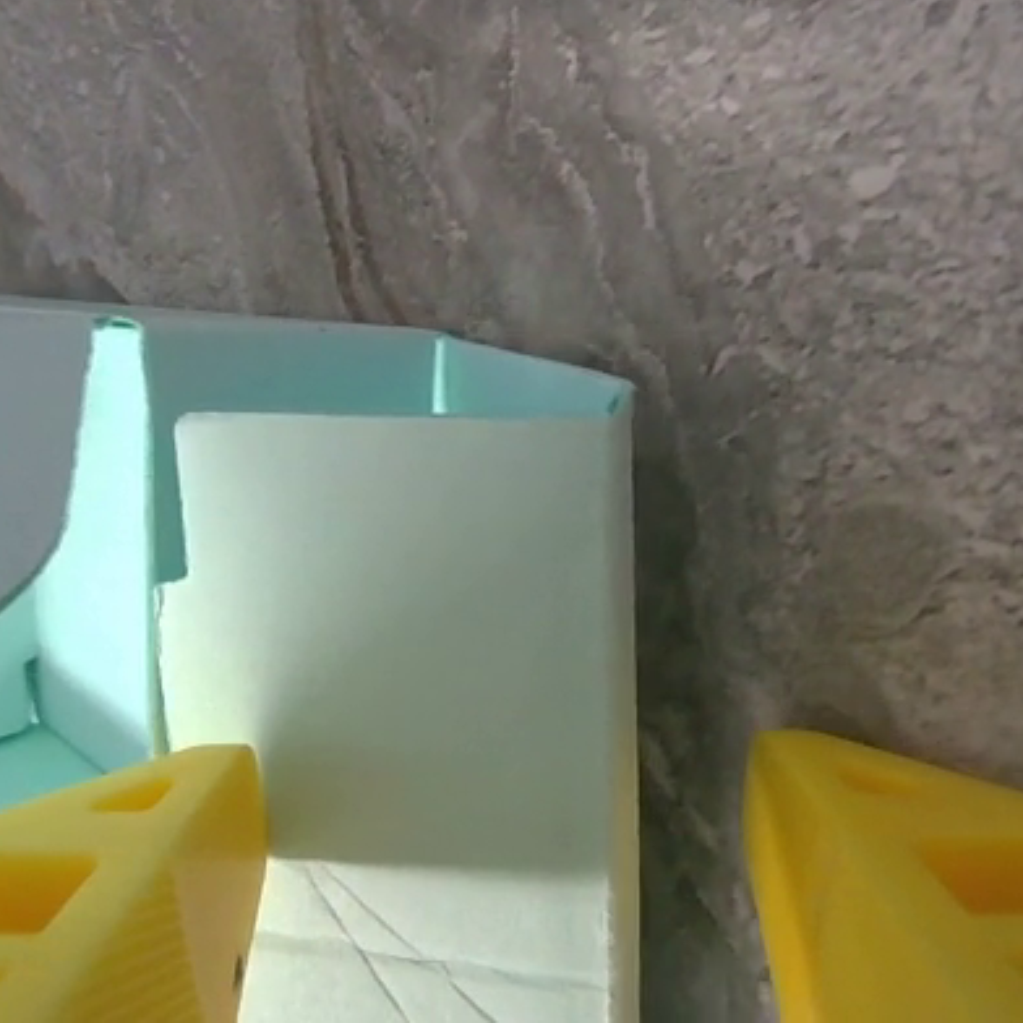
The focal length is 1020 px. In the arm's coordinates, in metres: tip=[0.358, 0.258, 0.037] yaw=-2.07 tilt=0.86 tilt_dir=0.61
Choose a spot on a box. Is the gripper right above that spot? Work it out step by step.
Box: at (397, 632)
Spot straight below the gripper: (503, 783)
Error right in the picture ≈ -0.006 m
Error up in the picture ≈ 0.015 m
Picture right, in the arm's axes = (cos(yaw), sin(yaw)) = (cos(-2.07), sin(-2.07)) = (-0.479, -0.878)
Picture up, in the arm's axes = (-sin(yaw), cos(yaw)) = (0.878, -0.479)
Move = error right · picture right + error up · picture up = -0.006 · (-0.479, -0.878) + 0.015 · (0.878, -0.479) = (0.016, -0.002) m
Goal = tip + move = (0.358, 0.258) + (0.016, -0.002) = (0.374, 0.256) m
Distance to move = √(0.016² + (-0.002)²) = 0.016 m
Lined up (within 0.02 m)? 0.016 < 0.02, so yes
